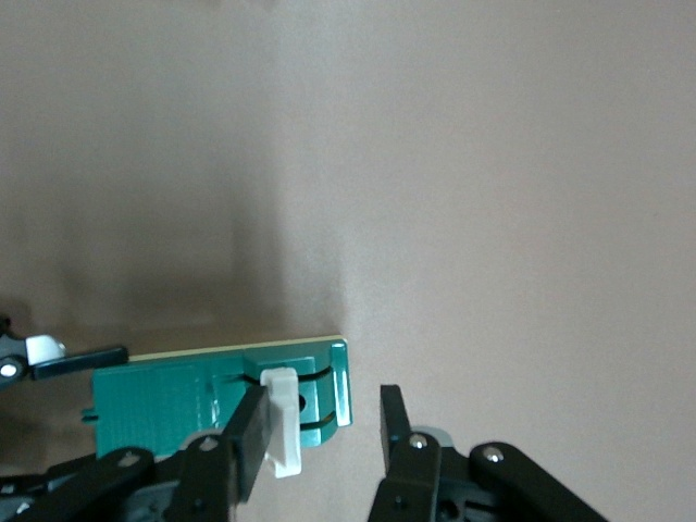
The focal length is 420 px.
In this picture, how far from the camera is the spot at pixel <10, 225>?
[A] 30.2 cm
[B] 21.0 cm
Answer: [B] 21.0 cm
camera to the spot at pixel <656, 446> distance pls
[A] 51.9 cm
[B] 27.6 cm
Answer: [B] 27.6 cm
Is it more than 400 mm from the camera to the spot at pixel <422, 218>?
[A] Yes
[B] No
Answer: [B] No
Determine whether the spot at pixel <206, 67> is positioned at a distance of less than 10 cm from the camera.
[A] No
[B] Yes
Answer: [A] No
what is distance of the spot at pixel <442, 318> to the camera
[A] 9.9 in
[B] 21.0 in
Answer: [A] 9.9 in
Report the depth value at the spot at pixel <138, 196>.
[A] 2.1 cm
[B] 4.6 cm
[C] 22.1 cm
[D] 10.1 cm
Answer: [C] 22.1 cm
